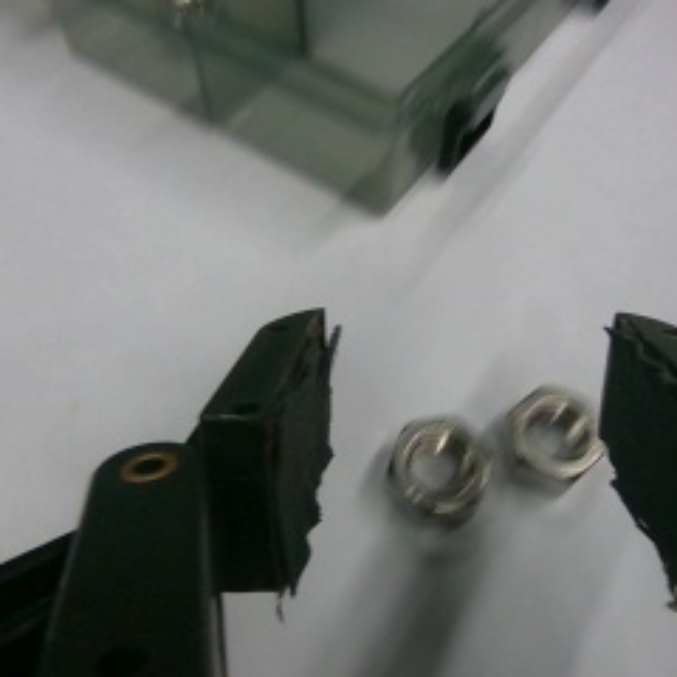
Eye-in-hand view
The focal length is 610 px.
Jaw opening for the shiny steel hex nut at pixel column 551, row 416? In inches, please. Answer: 0.8 inches
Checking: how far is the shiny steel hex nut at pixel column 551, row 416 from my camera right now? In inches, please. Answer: 5.7 inches
